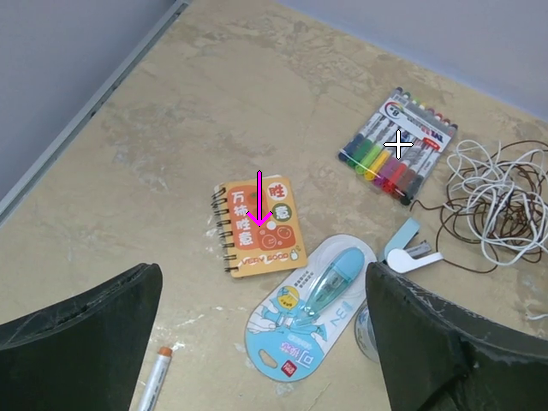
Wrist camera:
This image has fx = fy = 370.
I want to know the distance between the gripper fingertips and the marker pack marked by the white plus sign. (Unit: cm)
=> 34.8 centimetres
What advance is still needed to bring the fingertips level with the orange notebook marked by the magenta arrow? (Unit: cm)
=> 16.9 centimetres
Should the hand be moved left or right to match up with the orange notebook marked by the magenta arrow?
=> left
